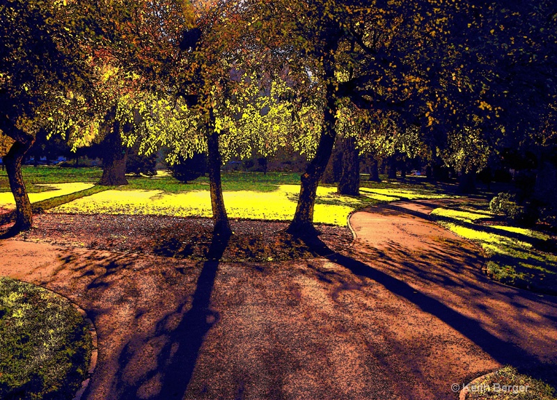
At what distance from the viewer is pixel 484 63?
1034 cm

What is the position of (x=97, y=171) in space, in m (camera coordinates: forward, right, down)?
(55.06, -25.84, -4.08)

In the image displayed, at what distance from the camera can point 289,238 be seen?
52.1ft

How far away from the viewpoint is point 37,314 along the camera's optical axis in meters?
7.79

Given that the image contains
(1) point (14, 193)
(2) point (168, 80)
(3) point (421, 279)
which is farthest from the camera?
(1) point (14, 193)

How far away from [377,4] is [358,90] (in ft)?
10.6

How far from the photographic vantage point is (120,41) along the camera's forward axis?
12.2m

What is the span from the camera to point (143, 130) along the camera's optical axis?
16.0 m

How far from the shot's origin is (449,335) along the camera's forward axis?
7.50 m

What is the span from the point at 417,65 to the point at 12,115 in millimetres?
14471

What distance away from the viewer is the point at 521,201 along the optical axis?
21.4 metres

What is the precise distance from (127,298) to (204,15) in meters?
10.0

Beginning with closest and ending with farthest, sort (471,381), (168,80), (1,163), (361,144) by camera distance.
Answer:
(471,381)
(168,80)
(361,144)
(1,163)

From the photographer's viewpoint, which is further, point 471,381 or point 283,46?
point 283,46

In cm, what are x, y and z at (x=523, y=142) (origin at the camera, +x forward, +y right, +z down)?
(1653, 1051, -248)

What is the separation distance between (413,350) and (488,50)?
316 inches

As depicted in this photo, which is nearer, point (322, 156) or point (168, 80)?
point (168, 80)

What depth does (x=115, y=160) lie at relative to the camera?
34344 millimetres

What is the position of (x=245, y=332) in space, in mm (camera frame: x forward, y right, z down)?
(7426, -638, 2565)

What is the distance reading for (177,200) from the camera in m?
27.1

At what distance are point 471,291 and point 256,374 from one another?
21.7ft

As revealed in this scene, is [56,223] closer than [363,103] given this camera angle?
No

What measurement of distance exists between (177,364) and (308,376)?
210cm
